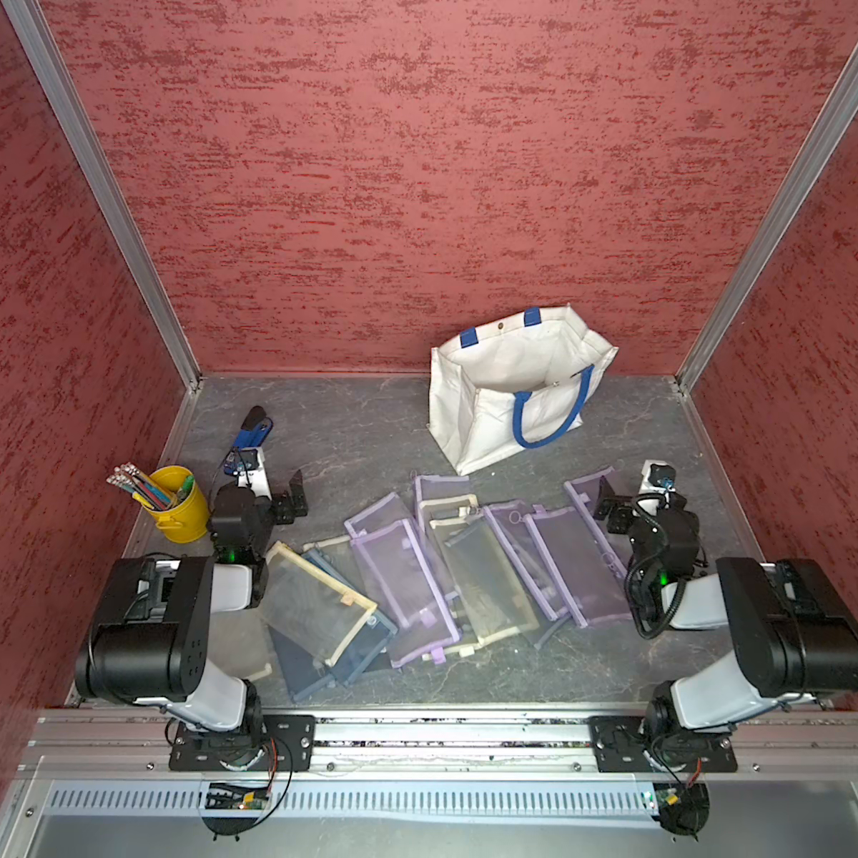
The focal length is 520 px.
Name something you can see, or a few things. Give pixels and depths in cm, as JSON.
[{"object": "beige mesh pouch", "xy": [494, 603], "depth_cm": 85.0}, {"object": "dark blue mesh pouch", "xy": [307, 677], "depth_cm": 80.6}, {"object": "small purple pouch", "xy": [583, 491], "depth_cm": 102.2}, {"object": "white canvas tote bag", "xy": [526, 378], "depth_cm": 114.4}, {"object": "beige trim mesh pouch", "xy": [319, 613], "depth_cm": 88.4}]
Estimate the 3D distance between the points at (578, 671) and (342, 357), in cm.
80.7
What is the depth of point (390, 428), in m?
1.14
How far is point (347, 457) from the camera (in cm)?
109.1
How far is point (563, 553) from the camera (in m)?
0.95
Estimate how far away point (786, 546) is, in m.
0.94
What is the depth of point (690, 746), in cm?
69.2
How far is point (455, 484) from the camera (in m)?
1.04
